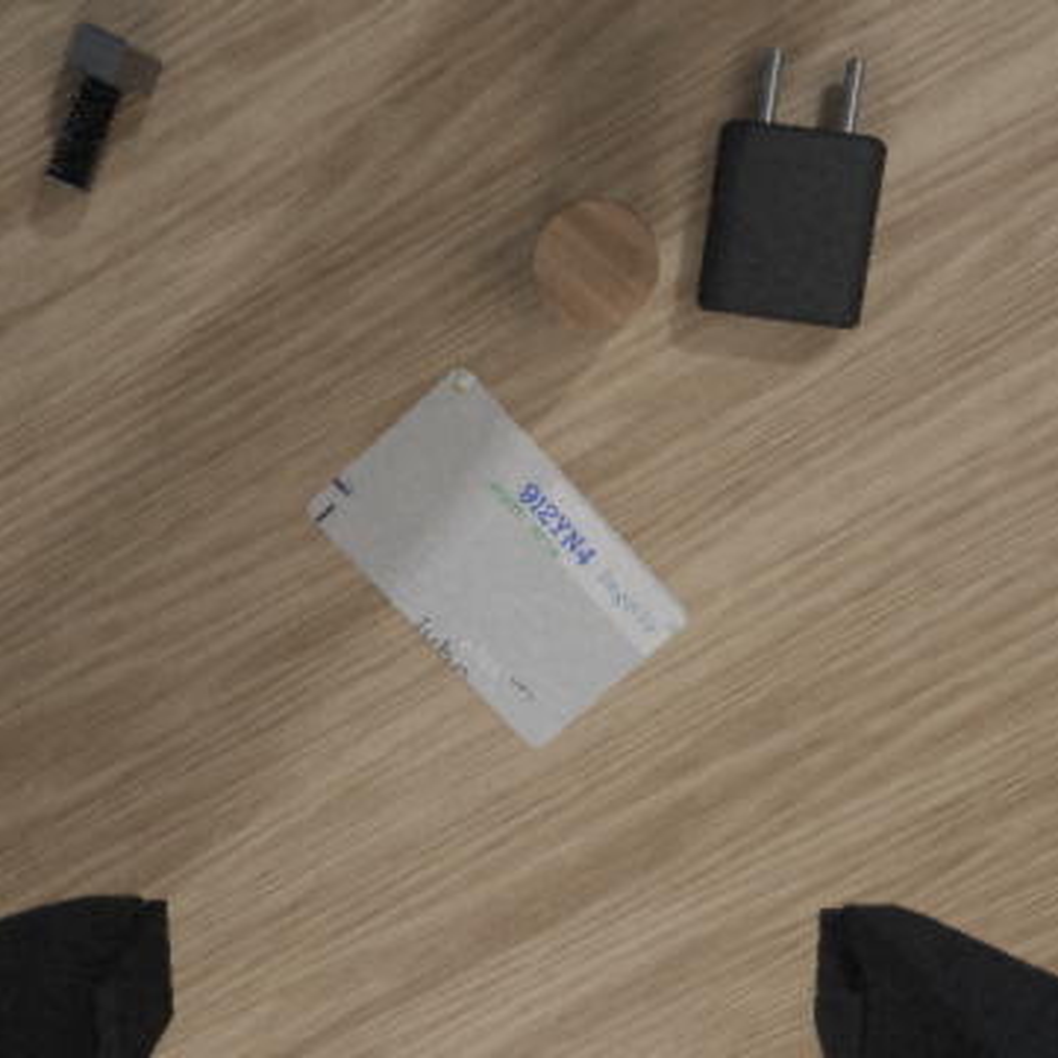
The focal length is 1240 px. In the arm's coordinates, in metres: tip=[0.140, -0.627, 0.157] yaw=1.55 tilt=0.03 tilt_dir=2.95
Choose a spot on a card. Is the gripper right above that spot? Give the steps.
Card: pixel (498, 559)
Where the gripper would land: (556, 567)
Offset right in the image ≈ -0.015 m
Offset up in the image ≈ 0.002 m
Image right, in the arm's axes = (cos(yaw), sin(yaw)) = (cos(1.55), sin(1.55)) = (0.021, 1.000)
Image up, in the arm's axes = (-sin(yaw), cos(yaw)) = (-1.000, 0.021)
Move = offset right × image right + offset up × image up = -0.015 × (0.021, 1.000) + 0.002 × (-1.000, 0.021) = (-0.002, -0.015) m
Target = tip + move = (0.140, -0.627) + (-0.002, -0.015) = (0.138, -0.642) m
Length of the move = √((-0.002)² + (-0.015)²) = 0.015 m
Lined up (within 0.02 m)? 0.015 < 0.02, so yes
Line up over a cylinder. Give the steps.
Cylinder: pixel (595, 263)
Where the gripper would land: (556, 567)
Offset right in the image ≈ 0.008 m
Offset up in the image ≈ 0.074 m
Image right, in the arm's axes = (cos(yaw), sin(yaw)) = (cos(1.55), sin(1.55)) = (0.021, 1.000)
Image up, in the arm's axes = (-sin(yaw), cos(yaw)) = (-1.000, 0.021)
Move = offset right × image right + offset up × image up = 0.008 × (0.021, 1.000) + 0.074 × (-1.000, 0.021) = (-0.074, 0.010) m
Target = tip + move = (0.140, -0.627) + (-0.074, 0.010) = (0.066, -0.617) m
Length of the move = √((-0.074)² + 0.010²) = 0.075 m
Lined up already (within 0.02 m)? 0.075 ≥ 0.02, so no
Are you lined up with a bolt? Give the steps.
Bolt: pixel (98, 101)
Where the gripper would land: (556, 567)
Offset right in the image ≈ -0.104 m
Offset up in the image ≈ 0.109 m
Image right, in the arm's axes = (cos(yaw), sin(yaw)) = (cos(1.55), sin(1.55)) = (0.021, 1.000)
Image up, in the arm's axes = (-sin(yaw), cos(yaw)) = (-1.000, 0.021)
Move = offset right × image right + offset up × image up = -0.104 × (0.021, 1.000) + 0.109 × (-1.000, 0.021) = (-0.111, -0.102) m
Target = tip + move = (0.140, -0.627) + (-0.111, -0.102) = (0.029, -0.729) m
Length of the move = √((-0.111)² + (-0.102)²) = 0.151 m
Lined up (within 0.02 m)? 0.151 ≥ 0.02, so no
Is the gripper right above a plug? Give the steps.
Plug: pixel (792, 213)
Where the gripper would land: (556, 567)
Offset right in the image ≈ 0.053 m
Offset up in the image ≈ 0.087 m
Image right, in the arm's axes = (cos(yaw), sin(yaw)) = (cos(1.55), sin(1.55)) = (0.021, 1.000)
Image up, in the arm's axes = (-sin(yaw), cos(yaw)) = (-1.000, 0.021)
Move = offset right × image right + offset up × image up = 0.053 × (0.021, 1.000) + 0.087 × (-1.000, 0.021) = (-0.086, 0.055) m
Target = tip + move = (0.140, -0.627) + (-0.086, 0.055) = (0.054, -0.572) m
Length of the move = √((-0.086)² + 0.055²) = 0.102 m
Lined up (within 0.02 m)? 0.102 ≥ 0.02, so no
